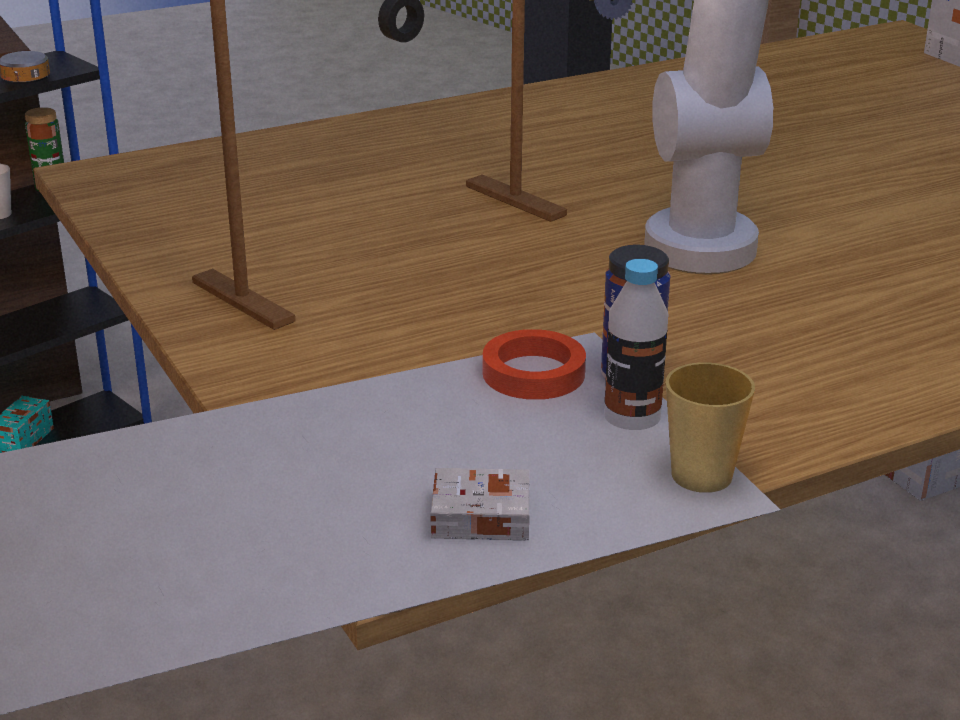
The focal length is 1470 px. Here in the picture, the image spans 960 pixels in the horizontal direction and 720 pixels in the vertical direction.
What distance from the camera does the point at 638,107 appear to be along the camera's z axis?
2263mm

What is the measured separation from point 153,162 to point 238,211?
1.619 feet

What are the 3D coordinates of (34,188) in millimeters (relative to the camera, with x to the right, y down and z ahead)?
(-851, -327, 2802)

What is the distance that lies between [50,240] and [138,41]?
102.08 inches

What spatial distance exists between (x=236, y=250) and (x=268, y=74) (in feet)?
11.510

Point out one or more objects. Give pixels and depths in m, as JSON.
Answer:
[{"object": "box", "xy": [480, 504], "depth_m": 1.278}, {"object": "cup", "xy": [704, 426], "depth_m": 1.299}]

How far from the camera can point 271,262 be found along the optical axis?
1.772 meters

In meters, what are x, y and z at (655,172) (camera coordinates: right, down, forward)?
(0.243, -0.259, 2.029)

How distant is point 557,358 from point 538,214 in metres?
0.380

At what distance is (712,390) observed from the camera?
136.1 cm

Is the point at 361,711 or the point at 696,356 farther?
the point at 361,711

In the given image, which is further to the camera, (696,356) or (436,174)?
(436,174)

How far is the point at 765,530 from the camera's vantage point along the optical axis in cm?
270.3

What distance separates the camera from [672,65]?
2.446m

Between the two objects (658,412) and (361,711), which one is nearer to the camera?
(658,412)

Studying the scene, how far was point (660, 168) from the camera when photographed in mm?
2042

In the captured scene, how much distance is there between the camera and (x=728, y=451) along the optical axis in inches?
52.00

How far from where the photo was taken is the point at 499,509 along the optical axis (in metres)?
1.271
